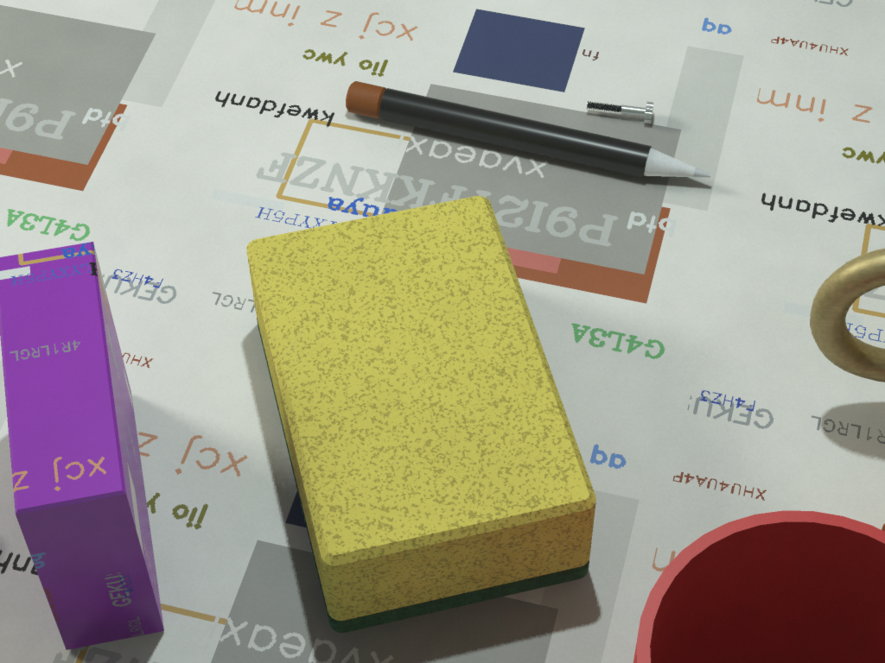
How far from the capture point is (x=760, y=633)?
457 millimetres

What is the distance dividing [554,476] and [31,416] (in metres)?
0.14

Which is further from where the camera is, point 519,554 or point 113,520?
point 519,554

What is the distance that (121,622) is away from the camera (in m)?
0.49

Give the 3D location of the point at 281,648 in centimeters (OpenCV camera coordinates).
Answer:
(-4.4, 8.7, 49.3)

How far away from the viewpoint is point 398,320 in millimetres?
512

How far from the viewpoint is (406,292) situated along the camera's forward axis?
51.8cm

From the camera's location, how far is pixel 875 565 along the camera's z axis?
41.8 centimetres

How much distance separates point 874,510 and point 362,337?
0.509ft

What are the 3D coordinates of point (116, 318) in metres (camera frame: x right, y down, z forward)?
(-0.102, -0.004, 0.563)

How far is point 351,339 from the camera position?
0.51m

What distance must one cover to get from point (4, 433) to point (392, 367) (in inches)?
4.86

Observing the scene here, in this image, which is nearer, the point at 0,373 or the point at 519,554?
the point at 519,554

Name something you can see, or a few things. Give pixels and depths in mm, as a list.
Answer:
- pen (514, 132): 598 mm
- box (76, 447): 448 mm

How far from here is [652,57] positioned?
0.63 metres

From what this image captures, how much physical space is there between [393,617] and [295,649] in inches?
1.11

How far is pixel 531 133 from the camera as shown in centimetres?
59.6

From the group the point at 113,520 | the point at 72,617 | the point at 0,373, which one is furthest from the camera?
the point at 0,373
